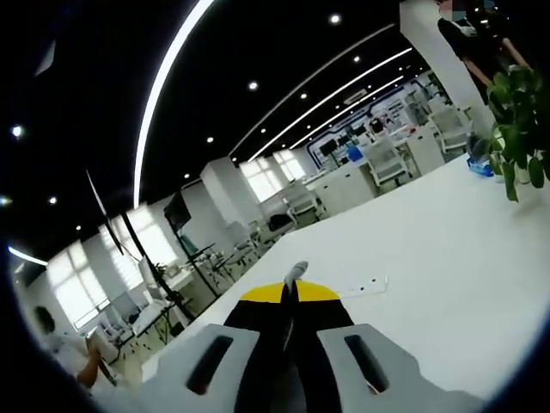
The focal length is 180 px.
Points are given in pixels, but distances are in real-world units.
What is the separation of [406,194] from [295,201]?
241.7 cm

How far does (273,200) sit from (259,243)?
125.4 centimetres

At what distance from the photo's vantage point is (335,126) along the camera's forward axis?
5.33 m

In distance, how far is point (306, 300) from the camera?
0.271 ft

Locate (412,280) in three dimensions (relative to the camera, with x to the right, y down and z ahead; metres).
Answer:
(0.260, 0.162, 0.276)

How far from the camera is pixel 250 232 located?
12.773 ft

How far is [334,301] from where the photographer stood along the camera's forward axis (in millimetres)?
79

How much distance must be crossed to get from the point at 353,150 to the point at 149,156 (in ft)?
13.03

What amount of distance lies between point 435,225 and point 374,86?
244.09 inches

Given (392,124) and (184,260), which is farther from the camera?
(392,124)

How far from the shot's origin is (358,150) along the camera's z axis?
118.57 inches

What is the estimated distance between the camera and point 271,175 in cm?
564.2

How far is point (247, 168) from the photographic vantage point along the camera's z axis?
211.72 inches

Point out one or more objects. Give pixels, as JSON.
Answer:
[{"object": "table", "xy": [447, 258]}, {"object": "potted plant", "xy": [520, 103]}]

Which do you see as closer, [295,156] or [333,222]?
[333,222]

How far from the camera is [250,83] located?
9.145 feet

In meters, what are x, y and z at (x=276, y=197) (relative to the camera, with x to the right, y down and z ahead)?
(-0.145, -0.049, 3.134)
